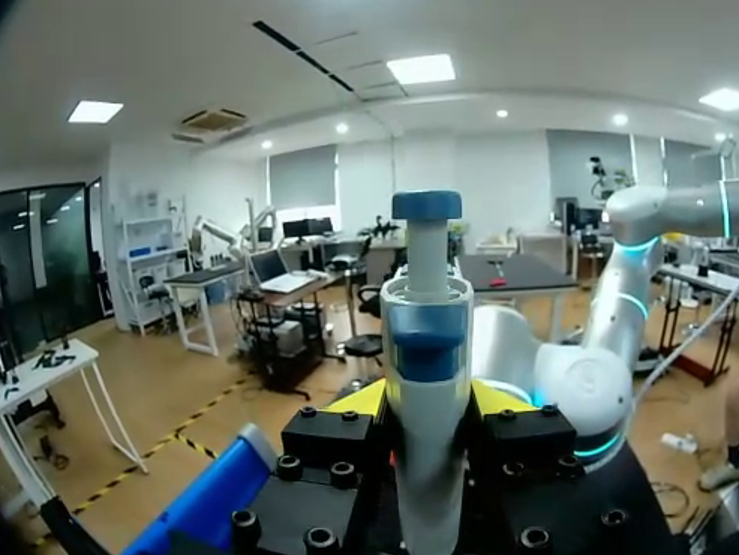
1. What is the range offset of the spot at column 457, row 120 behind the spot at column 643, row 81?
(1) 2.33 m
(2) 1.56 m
1
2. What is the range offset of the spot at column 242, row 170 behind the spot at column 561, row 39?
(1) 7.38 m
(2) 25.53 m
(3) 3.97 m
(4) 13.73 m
3
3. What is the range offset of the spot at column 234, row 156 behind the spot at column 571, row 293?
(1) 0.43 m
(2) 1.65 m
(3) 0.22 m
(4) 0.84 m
2
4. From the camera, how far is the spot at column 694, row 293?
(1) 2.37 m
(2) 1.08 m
1
